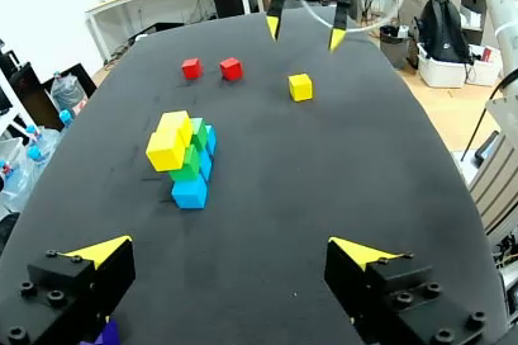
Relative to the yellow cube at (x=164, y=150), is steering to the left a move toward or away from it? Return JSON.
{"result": "toward"}

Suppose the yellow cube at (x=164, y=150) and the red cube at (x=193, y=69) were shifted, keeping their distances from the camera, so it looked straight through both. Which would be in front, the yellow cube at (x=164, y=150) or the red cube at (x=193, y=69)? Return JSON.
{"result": "the yellow cube"}

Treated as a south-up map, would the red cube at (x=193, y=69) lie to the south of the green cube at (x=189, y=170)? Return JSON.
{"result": "yes"}

